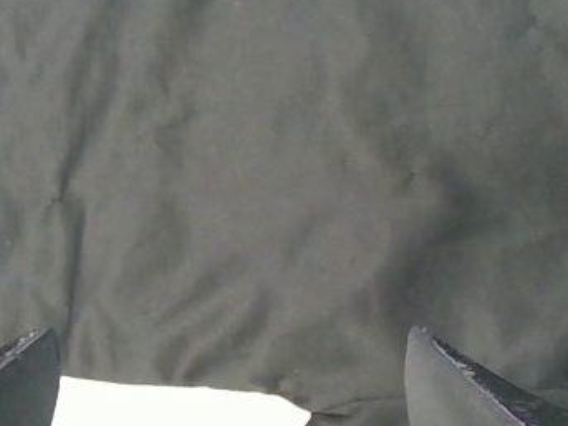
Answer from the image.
Measured in 3D, the distance from the spot at pixel (196, 9) to the spot at pixel (547, 312) is 19.8 cm.
The spot at pixel (55, 198) is at a depth of 32.9 cm.
From the lens, the spot at pixel (547, 312) is about 24.5 cm away.
The spot at pixel (201, 174) sits 29.9 cm from the camera.
From the camera's viewpoint, the farther of the spot at pixel (457, 176) and the spot at pixel (70, 159) is the spot at pixel (70, 159).
